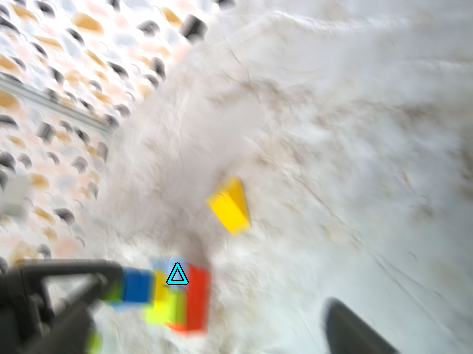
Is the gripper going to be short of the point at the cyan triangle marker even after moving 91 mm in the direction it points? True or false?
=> True
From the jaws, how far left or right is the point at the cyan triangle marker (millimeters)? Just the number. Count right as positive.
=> -30
